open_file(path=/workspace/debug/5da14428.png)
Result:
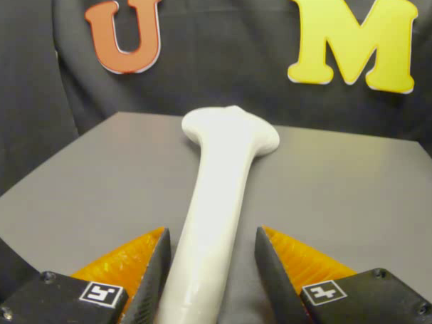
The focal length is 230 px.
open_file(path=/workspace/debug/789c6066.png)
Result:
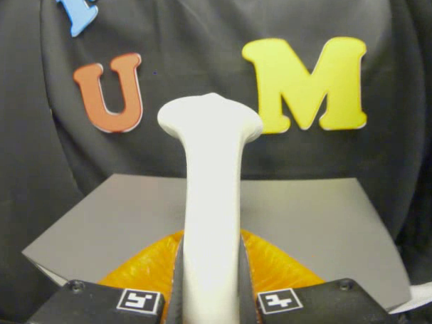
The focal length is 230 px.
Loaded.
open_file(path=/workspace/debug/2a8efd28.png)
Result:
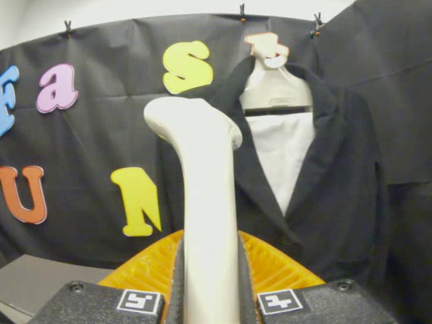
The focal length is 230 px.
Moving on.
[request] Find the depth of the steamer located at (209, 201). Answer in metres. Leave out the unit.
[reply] 0.124
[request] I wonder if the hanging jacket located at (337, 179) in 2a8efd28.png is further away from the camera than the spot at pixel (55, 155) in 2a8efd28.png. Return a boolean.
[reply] false
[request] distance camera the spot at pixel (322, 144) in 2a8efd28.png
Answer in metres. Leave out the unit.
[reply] 0.332
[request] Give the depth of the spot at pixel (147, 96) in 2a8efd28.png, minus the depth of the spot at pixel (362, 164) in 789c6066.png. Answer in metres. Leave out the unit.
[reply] 0.117
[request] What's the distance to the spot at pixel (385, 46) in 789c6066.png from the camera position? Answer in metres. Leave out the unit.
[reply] 0.462
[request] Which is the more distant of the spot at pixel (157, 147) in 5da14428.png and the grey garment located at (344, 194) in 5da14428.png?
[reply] spot at pixel (157, 147) in 5da14428.png
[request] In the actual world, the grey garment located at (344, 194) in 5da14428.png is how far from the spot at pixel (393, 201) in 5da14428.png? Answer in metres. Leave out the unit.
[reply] 0.056
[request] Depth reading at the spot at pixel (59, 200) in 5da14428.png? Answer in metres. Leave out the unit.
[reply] 0.182
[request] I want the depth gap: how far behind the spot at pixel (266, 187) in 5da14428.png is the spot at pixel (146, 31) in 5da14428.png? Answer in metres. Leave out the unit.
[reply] 0.295
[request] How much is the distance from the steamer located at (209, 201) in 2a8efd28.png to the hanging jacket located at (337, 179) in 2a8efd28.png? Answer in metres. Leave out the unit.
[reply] 0.298
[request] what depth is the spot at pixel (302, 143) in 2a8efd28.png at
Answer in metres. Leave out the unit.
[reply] 0.351
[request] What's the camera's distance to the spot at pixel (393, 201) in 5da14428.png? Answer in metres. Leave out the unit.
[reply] 0.168
